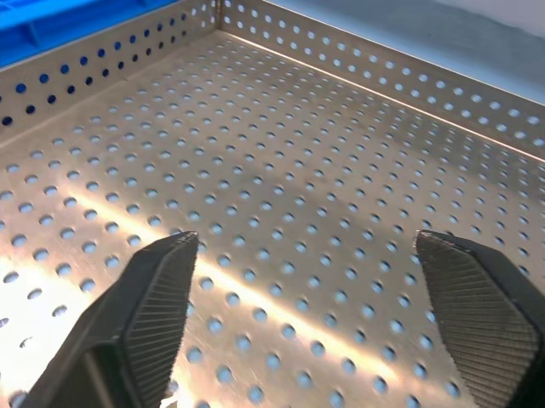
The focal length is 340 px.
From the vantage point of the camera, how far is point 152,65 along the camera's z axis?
311 millimetres

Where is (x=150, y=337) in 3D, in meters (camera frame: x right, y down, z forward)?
(-0.023, 0.026, 0.065)

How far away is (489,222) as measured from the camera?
9.67 inches

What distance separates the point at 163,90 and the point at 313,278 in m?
0.20

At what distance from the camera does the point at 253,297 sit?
17.9 cm

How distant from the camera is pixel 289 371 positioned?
15.7cm

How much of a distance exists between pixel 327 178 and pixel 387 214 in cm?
5.0

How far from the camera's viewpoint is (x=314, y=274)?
19.4 cm

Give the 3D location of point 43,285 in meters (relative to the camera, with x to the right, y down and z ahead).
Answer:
(-0.111, 0.041, 0.166)

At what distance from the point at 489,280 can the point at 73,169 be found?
9.02 inches

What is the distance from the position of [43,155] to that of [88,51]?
8.8 cm

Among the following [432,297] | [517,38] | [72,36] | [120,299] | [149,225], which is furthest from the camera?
[517,38]

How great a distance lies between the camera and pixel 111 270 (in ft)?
0.58

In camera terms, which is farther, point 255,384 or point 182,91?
point 182,91

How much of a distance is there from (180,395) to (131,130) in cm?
18.4

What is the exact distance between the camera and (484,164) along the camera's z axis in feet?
0.96

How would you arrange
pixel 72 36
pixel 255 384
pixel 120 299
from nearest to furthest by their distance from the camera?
pixel 120 299
pixel 255 384
pixel 72 36

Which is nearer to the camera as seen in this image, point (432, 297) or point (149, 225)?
point (432, 297)

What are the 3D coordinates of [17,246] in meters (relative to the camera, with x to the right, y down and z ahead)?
(-0.132, 0.023, 0.176)

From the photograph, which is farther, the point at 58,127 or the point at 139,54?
the point at 139,54

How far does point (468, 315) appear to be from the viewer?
7.4cm

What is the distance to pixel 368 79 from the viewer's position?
1.105 ft

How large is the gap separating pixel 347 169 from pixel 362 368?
0.15 m
